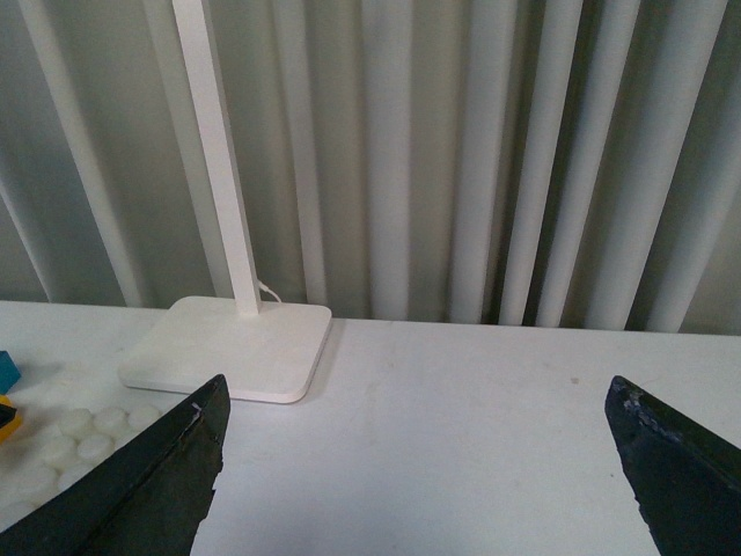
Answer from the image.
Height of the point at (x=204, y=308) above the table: 0.019 meters
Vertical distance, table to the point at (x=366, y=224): 0.119 meters
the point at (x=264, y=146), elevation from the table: 0.221 meters
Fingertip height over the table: 0.281 meters
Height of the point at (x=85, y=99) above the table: 0.277 meters
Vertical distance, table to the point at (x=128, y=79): 0.299 meters
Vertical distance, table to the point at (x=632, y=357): 0.000 meters
